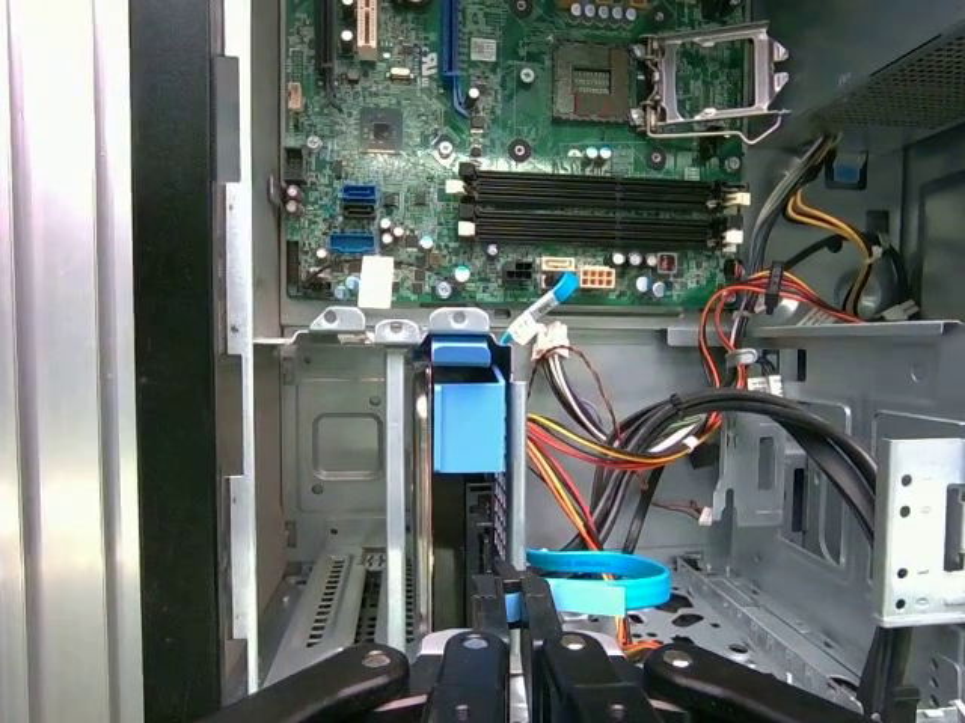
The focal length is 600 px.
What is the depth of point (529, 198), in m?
0.307
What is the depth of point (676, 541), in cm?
34.8
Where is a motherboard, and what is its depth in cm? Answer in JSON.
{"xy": [463, 146], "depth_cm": 30.7}
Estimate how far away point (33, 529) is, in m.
0.306
